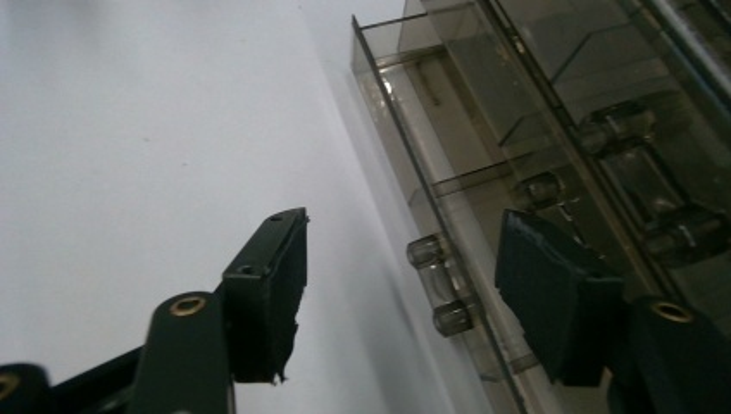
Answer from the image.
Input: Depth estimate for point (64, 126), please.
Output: 17.2 centimetres
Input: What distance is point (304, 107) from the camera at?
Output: 18.0 centimetres
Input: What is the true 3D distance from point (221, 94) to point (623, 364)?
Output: 18.3 centimetres
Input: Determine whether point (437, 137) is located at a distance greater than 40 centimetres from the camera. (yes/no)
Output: No
